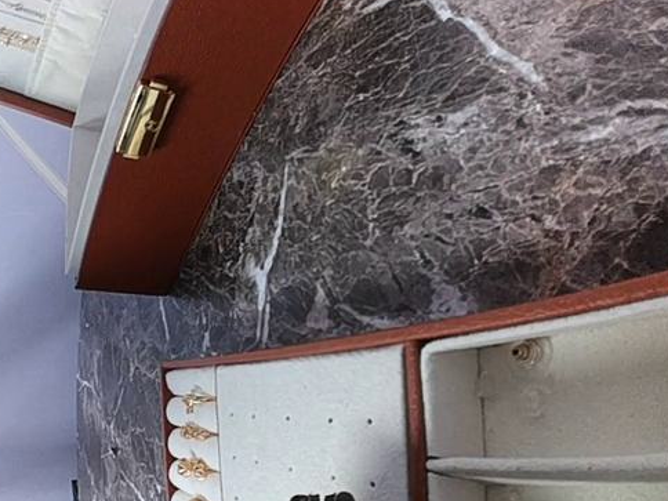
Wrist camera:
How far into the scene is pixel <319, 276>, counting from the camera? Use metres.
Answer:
0.157
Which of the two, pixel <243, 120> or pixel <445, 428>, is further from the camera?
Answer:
pixel <243, 120>
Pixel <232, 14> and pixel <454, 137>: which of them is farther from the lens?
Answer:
pixel <232, 14>
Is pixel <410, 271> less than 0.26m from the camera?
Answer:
yep
